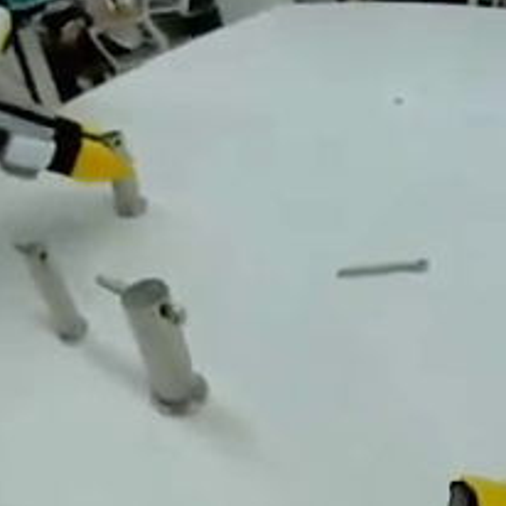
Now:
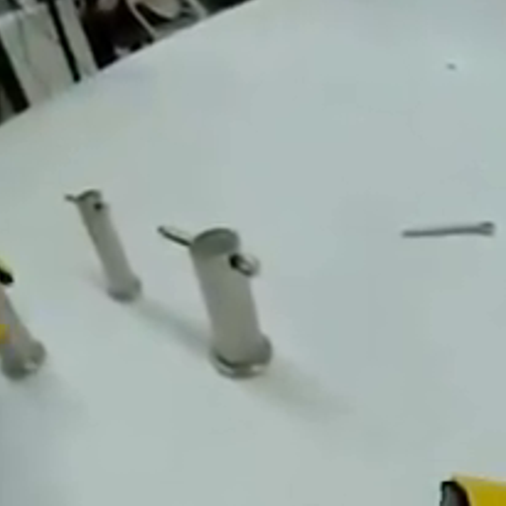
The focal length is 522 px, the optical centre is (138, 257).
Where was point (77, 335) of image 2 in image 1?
[27, 375]
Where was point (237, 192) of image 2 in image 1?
[181, 234]
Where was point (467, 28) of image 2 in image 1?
[419, 59]
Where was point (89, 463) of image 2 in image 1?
[37, 497]
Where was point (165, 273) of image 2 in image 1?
[107, 316]
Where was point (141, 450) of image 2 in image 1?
[84, 485]
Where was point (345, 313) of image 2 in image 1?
[279, 352]
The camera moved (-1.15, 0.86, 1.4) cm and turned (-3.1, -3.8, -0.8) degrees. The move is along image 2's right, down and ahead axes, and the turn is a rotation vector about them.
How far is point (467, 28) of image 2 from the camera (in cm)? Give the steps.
Same point in image 1: (419, 59)
Lens distortion: too large to triangulate
Depth: about 49.7 cm
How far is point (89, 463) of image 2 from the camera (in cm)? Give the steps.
Same point in image 1: (37, 497)
Lens distortion: too large to triangulate
Depth: about 20.3 cm
